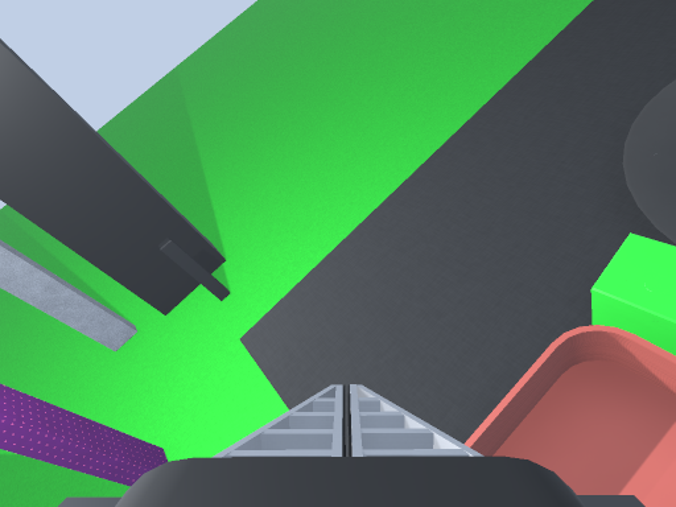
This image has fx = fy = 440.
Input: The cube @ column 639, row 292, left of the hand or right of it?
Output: right
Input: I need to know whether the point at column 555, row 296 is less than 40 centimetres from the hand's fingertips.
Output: yes
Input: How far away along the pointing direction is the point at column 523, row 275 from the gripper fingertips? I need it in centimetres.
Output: 21.5 centimetres
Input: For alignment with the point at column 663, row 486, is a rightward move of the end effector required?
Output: yes
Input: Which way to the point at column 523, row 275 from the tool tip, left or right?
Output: right
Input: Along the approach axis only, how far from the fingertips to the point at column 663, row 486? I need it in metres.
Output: 0.090 metres
